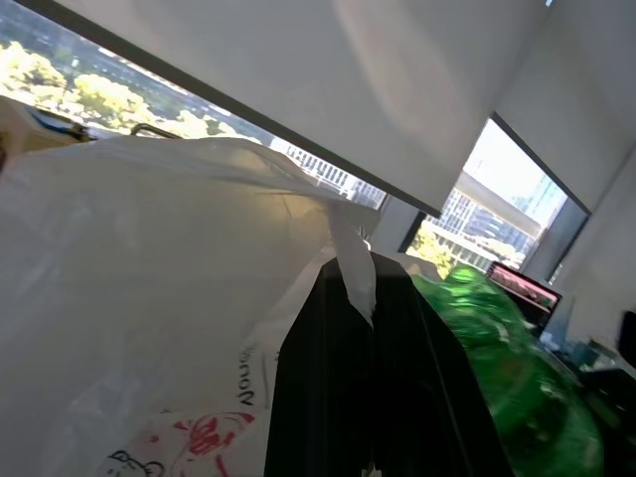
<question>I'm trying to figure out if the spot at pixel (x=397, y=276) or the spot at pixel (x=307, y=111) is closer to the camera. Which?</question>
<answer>the spot at pixel (x=397, y=276)</answer>
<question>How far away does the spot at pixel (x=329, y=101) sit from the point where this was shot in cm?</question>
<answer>around 85.6 cm</answer>
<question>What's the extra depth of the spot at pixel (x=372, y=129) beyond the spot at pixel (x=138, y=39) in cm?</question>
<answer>around 26.5 cm</answer>
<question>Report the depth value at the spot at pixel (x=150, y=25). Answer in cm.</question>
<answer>around 65.8 cm</answer>
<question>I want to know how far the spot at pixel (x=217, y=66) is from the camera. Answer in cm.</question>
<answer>around 72.1 cm</answer>
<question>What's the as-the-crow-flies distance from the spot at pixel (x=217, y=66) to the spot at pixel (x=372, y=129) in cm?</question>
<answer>around 37.8 cm</answer>
